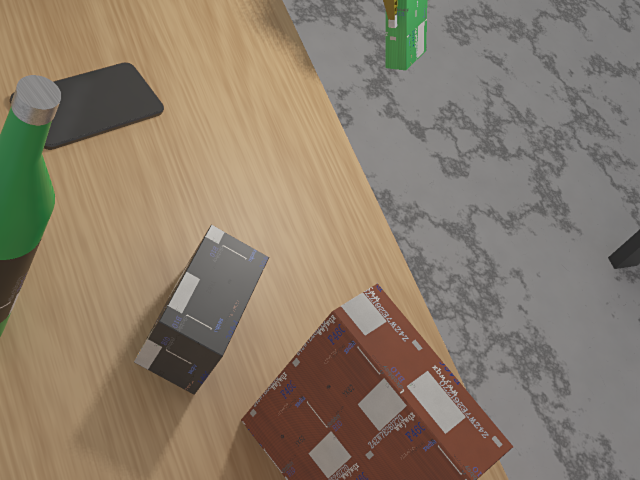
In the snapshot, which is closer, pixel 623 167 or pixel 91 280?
pixel 91 280

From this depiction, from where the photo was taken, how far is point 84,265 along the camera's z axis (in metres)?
1.023

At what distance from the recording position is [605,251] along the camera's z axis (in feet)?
8.157

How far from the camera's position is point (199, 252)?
99.1cm

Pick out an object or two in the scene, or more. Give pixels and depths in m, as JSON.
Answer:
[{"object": "box", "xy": [202, 311], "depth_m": 0.955}]

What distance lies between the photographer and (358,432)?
2.909ft

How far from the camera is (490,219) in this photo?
93.64 inches

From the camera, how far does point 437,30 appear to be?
2.698 m

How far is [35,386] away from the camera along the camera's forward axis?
931 millimetres

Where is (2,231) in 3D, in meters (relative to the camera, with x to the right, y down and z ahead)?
(-0.232, -0.006, 0.783)

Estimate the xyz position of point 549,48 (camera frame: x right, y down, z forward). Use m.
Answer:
(0.615, -0.513, 2.869)

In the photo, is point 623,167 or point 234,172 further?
point 623,167

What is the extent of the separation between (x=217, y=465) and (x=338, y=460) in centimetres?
11.7

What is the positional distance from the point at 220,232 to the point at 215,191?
0.139m

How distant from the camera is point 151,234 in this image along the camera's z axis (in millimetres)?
1077

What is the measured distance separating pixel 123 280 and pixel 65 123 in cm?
18.7

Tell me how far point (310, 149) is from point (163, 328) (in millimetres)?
379

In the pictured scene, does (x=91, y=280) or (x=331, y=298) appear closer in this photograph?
(x=91, y=280)
